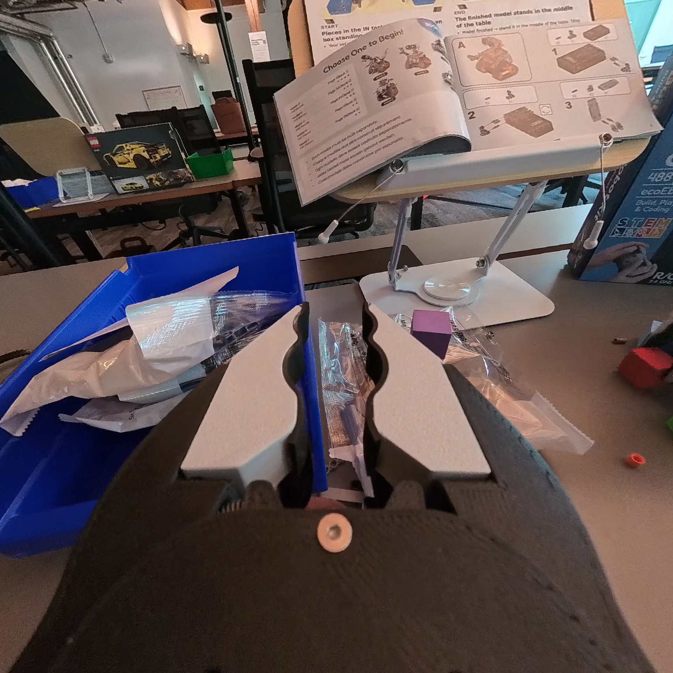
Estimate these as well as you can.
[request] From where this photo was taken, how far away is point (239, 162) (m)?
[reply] 1.858 metres
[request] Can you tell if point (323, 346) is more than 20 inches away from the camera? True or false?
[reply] False
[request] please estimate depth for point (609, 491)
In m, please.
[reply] 0.199 metres
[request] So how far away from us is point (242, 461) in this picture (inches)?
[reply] 2.5 inches
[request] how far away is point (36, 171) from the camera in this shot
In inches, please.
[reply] 59.0 inches
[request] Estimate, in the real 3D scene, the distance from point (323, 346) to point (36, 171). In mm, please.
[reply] 2170 millimetres
